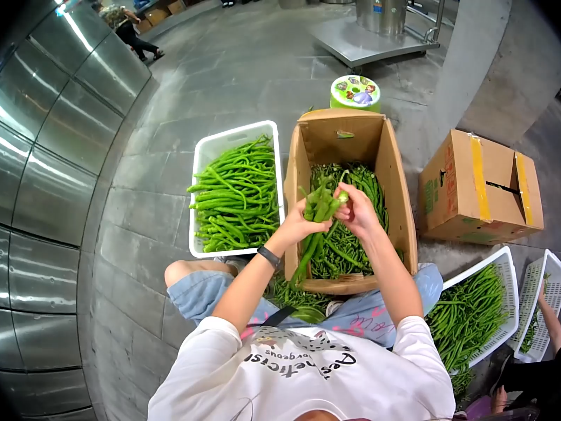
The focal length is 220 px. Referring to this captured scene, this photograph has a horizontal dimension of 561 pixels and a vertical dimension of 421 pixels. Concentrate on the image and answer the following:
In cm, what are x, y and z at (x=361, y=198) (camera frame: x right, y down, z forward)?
(15.2, -2.4, 38.4)

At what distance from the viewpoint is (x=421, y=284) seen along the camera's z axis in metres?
0.451

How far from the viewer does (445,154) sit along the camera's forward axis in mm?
581

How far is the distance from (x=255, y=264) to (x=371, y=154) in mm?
724

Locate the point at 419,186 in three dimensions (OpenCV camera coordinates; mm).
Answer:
(653, -117, 859)

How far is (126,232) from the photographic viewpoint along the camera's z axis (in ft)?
4.156

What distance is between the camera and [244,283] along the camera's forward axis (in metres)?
0.389

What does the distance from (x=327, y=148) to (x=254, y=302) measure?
0.684m

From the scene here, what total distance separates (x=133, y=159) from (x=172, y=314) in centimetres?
127.3

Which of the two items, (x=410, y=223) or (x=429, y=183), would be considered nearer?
(x=410, y=223)

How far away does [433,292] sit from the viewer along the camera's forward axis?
43.7 cm

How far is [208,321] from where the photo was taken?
0.334 metres

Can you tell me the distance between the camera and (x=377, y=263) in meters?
0.380

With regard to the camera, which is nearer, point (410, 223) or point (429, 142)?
point (410, 223)

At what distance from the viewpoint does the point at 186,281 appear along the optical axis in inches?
20.47

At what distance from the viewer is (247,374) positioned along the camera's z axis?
0.224m

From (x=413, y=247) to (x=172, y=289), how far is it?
2.173 feet

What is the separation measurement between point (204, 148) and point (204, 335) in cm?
84.0

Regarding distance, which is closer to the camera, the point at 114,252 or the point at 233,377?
the point at 233,377

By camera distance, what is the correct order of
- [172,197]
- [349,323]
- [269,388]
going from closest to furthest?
[269,388]
[349,323]
[172,197]

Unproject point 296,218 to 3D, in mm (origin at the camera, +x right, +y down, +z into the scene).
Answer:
(30, 15, 405)

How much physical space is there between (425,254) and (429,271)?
0.415m

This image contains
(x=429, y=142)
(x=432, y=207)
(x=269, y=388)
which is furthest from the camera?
(x=429, y=142)
